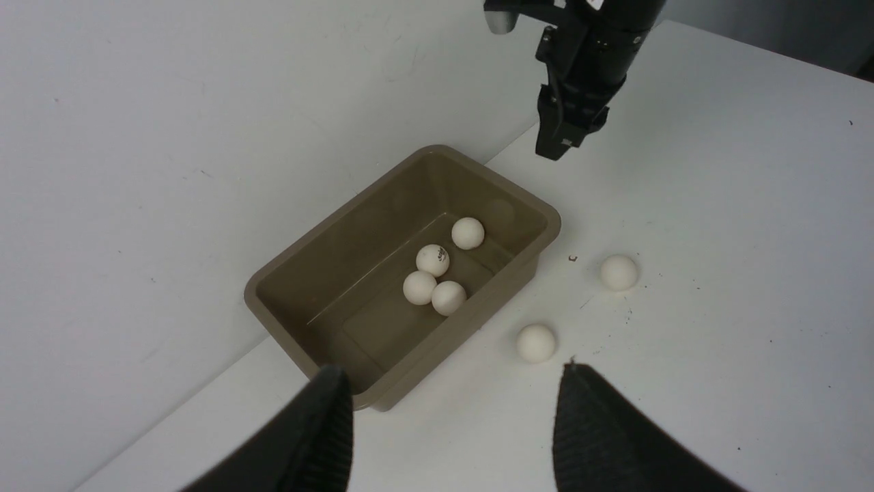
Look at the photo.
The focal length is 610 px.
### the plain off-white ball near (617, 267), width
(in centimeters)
3.8 centimeters.

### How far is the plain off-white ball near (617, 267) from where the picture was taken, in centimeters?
65.7 centimeters.

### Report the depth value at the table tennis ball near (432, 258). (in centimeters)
71.3 centimeters.

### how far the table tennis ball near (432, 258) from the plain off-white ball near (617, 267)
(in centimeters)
20.6 centimeters.

